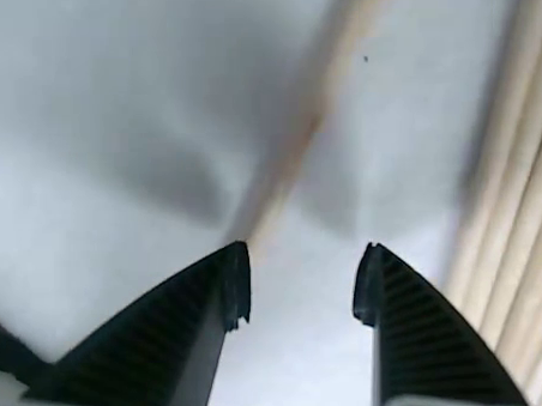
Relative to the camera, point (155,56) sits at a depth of 120 mm.
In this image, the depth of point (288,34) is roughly 117 mm.
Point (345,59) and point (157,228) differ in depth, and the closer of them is point (345,59).
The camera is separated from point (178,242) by 142 mm.
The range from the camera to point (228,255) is 126 mm.
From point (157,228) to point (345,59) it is 64 mm.
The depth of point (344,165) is 130 mm.
